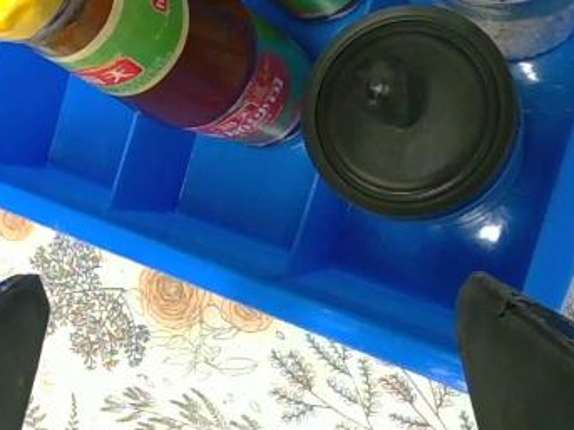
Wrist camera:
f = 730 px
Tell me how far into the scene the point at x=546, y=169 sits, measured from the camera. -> 11.9 in
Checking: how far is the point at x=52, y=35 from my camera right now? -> 6.8 in
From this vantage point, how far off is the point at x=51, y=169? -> 14.8 in
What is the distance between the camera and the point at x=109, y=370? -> 14.6 in
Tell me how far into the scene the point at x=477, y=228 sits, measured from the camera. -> 12.3 in
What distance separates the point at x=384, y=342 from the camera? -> 9.4 in
